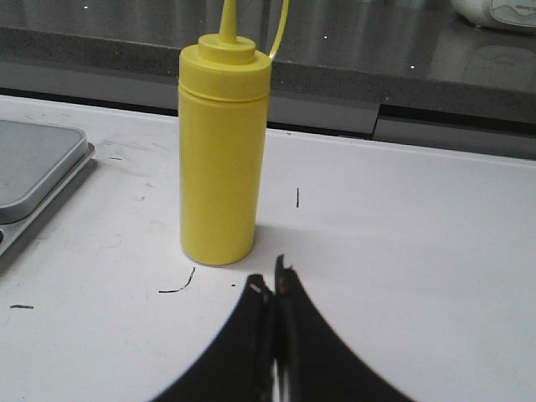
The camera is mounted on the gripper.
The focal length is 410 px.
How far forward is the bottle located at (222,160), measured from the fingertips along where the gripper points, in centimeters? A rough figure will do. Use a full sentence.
The approach-axis offset between the TCP and the bottle located at (222,160) is 17 cm.
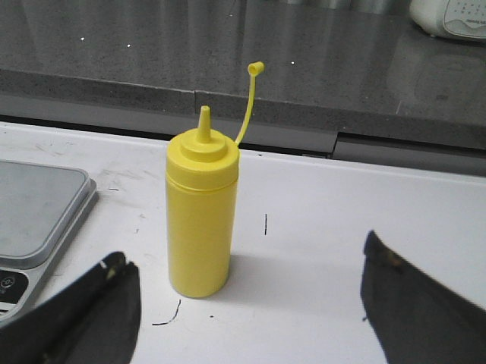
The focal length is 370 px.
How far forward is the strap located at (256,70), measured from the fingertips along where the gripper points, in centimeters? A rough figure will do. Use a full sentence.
The approach-axis offset between the TCP and the strap located at (256,70) is 22 cm.
